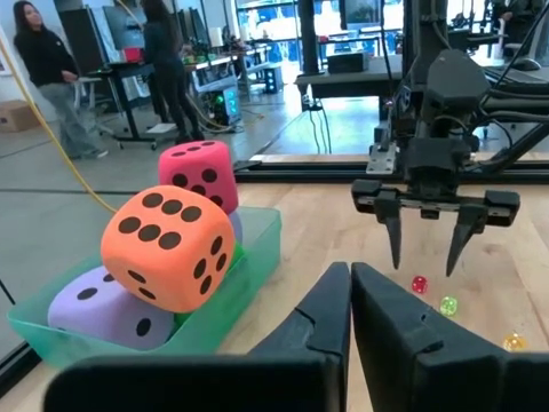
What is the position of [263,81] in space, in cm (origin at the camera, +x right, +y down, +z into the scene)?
(-13.4, -167.9, 507.1)

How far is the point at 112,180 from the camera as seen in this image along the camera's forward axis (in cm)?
345.0

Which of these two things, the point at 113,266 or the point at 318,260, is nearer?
the point at 113,266

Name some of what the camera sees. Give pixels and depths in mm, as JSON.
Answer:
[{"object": "purple die", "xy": [105, 309], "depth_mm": 340}]

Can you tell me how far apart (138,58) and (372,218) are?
12.623 ft

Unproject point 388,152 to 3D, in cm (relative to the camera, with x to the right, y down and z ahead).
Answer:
(24.2, -11.3, 76.6)

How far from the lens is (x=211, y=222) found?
307 millimetres

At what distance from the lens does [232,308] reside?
1.301 ft

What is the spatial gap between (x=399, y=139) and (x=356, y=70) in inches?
19.25

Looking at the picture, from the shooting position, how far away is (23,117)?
548.2 centimetres

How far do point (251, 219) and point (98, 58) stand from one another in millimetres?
3931

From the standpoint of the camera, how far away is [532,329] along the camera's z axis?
33.4cm

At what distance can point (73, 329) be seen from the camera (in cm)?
33.7

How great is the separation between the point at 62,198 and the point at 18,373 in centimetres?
315.8

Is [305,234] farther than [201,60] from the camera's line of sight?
No

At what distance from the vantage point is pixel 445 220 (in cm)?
54.5

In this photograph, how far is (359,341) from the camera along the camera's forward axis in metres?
0.09
